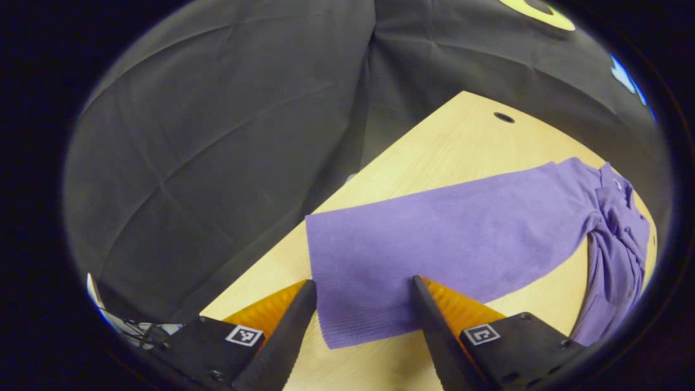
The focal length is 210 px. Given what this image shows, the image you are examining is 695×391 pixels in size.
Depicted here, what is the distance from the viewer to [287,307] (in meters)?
0.101

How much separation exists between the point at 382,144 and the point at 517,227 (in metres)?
0.959

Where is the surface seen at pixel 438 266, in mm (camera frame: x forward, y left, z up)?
(148, -74, -67)

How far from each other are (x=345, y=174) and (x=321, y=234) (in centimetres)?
87.3

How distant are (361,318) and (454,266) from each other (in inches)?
3.56

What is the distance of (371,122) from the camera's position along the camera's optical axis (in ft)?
3.300

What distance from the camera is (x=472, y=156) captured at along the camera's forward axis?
254 millimetres

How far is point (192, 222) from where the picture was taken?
47.4cm

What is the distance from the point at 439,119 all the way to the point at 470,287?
351 millimetres

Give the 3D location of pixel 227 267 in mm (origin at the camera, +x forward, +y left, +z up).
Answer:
(634, 462, -302)

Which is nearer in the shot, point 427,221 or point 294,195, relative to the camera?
point 427,221

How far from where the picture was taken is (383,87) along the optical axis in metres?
0.848

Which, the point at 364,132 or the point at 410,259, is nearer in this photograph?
the point at 410,259

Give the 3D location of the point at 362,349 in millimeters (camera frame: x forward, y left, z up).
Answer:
(107, -7, -125)

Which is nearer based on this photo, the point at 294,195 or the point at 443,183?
the point at 443,183

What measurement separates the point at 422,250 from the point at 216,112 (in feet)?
1.901

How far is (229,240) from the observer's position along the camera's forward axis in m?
0.612

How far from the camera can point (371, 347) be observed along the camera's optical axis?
0.350 feet

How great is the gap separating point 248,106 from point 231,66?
0.510 ft

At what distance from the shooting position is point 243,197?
606 mm

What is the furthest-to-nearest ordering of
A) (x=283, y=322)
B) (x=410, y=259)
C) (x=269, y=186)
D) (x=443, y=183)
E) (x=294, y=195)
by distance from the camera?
(x=294, y=195), (x=269, y=186), (x=443, y=183), (x=410, y=259), (x=283, y=322)

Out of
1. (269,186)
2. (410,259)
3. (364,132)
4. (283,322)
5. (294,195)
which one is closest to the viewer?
(283,322)

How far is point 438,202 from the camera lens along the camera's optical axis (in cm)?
19.6
